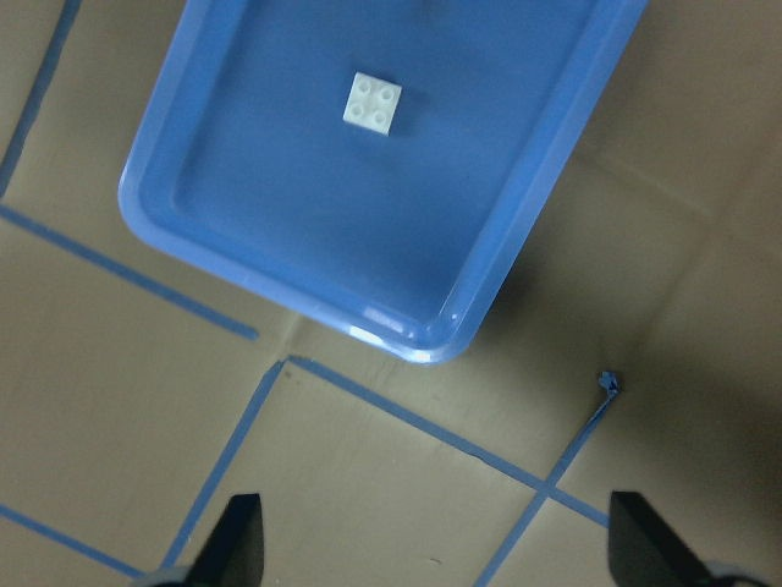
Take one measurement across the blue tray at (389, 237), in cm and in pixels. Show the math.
Actual size ~ 26.2 cm
Edges: (179, 26), (549, 191)
Size in the image = sqrt((549 - 179)**2 + (191 - 26)**2) = 405 px
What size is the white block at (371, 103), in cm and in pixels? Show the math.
Actual size ~ 3.2 cm
Edges: (348, 95), (395, 111)
Size in the image = sqrt((395 - 348)**2 + (111 - 95)**2) = 50 px
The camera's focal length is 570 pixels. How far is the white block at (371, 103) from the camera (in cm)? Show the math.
Distance = focal length * actual size / size in the image = 570 * 3.2 / 50 = 36.5 cm
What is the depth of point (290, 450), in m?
0.454
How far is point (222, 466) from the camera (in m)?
0.457
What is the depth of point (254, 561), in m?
0.138
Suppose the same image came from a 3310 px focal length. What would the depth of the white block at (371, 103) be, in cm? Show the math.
Distance = focal length * actual size / size in the image = 3310 * 3.2 / 50 = 211.8 cm
